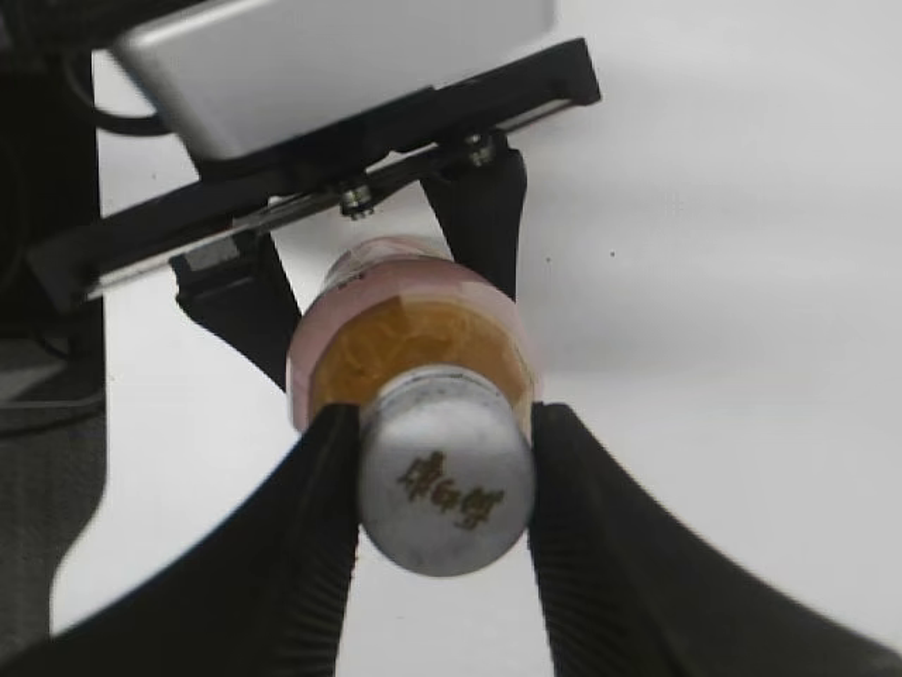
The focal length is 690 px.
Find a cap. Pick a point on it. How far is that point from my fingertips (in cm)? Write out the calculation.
Where the fingertips would meet: pixel (447, 457), depth ≈ 12.1 cm
Cap: pixel (446, 490), depth ≈ 9.9 cm
Ahead = object depth - fingertip depth = 9.9 - 12.1 = -2.2 cm
Right of the fingertips ≈ 0.0 cm
Down from the fingertips ≈ 0.0 cm
Straight-line distance = sqrt(ahead^2 + right^2 + down^2) = sqrt((-2.2)^2 + 0.0^2 + 0.0^2) = 2.2 cm
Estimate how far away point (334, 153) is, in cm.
15.1
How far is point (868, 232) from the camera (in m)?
0.346
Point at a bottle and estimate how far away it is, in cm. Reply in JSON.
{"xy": [409, 337], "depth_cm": 13.2}
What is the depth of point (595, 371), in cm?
33.5
